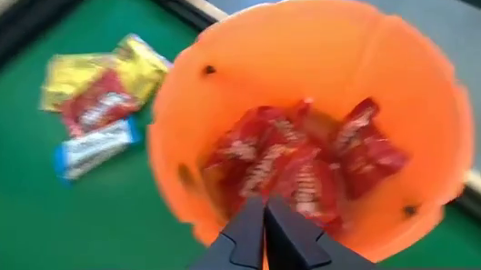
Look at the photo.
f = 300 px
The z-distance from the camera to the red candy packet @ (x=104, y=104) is 13.2 inches.
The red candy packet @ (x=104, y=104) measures 3.1 inches across.
